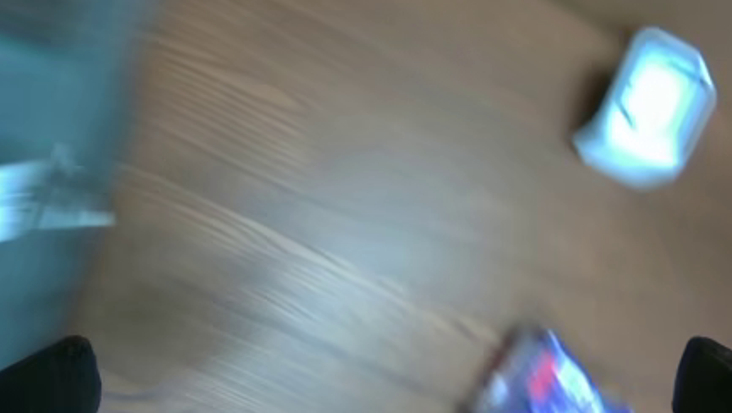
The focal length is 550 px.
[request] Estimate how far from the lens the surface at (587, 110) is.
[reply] I'd estimate 61.4 cm.
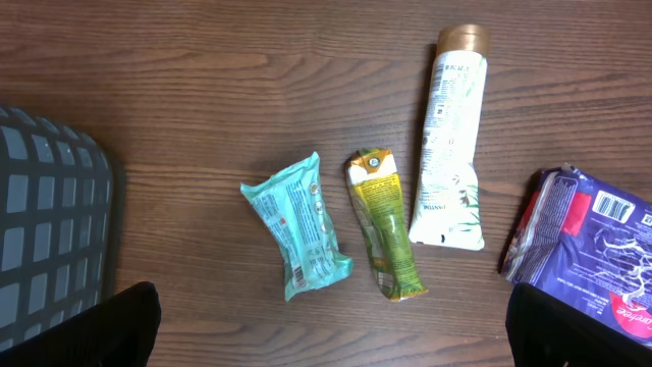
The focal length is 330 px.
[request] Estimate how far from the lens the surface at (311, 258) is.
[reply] I'd estimate 31.5 cm.
